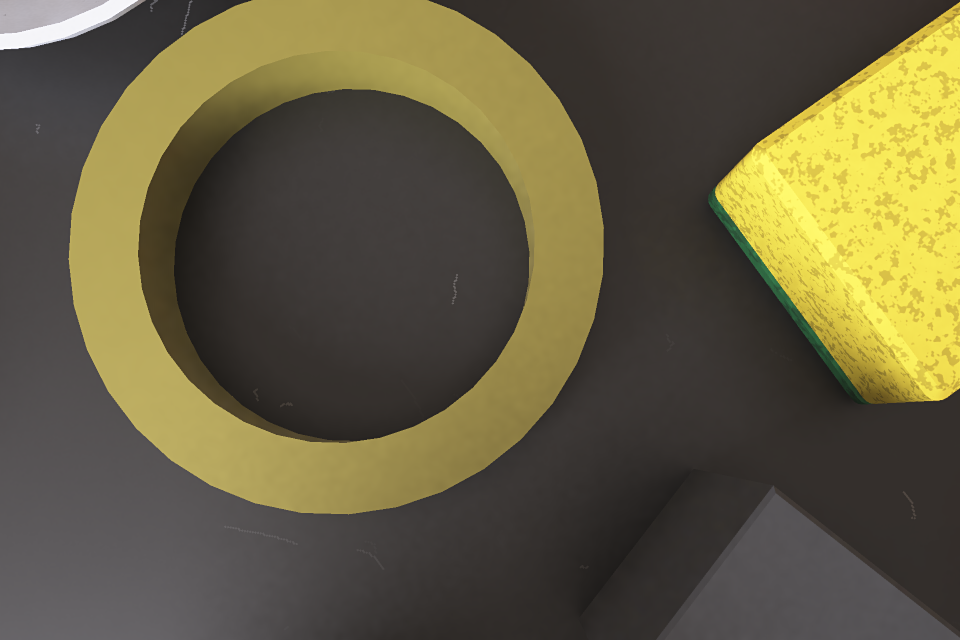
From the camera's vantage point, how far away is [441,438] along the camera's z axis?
20.3cm

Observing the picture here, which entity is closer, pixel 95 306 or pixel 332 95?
pixel 95 306

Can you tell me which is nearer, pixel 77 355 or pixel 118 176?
pixel 118 176

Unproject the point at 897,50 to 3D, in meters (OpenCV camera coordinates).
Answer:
(0.075, -0.048, 0.194)

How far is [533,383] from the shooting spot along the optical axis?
0.669ft

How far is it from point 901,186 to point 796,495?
0.230ft

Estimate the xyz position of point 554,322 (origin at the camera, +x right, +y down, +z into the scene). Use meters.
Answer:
(0.014, 0.000, 0.205)

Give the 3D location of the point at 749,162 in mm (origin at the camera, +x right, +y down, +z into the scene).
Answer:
(49, -28, 195)

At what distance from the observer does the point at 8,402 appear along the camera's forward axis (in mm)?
228

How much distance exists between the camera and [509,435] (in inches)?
7.99

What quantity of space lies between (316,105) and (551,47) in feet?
0.172

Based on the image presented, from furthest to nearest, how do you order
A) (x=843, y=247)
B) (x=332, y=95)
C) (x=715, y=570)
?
(x=332, y=95)
(x=843, y=247)
(x=715, y=570)

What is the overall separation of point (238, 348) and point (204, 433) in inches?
1.18

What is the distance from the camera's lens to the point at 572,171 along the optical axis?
0.208 meters

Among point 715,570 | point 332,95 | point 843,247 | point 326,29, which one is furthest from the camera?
point 332,95

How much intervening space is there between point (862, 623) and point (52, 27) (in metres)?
0.175

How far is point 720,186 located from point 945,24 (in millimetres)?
50

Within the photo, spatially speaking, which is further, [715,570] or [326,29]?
[326,29]

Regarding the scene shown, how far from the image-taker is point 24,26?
0.217m

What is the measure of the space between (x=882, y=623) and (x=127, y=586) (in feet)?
0.485

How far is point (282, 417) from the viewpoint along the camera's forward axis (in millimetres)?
227

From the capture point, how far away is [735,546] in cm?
16.2

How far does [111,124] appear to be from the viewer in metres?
0.209
